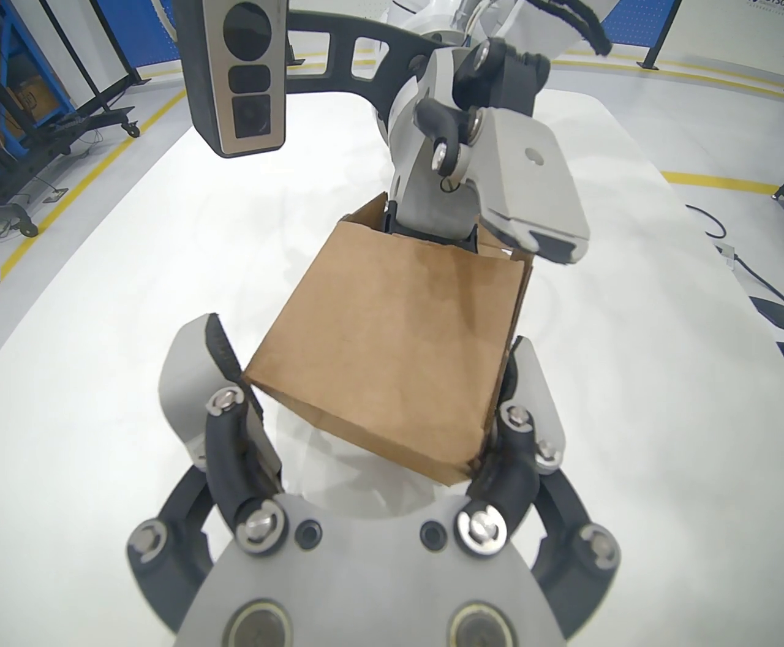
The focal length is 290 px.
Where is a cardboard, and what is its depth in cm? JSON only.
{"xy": [388, 347], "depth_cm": 9.8}
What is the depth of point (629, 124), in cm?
160.2
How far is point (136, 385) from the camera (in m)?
0.18
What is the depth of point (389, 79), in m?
0.15
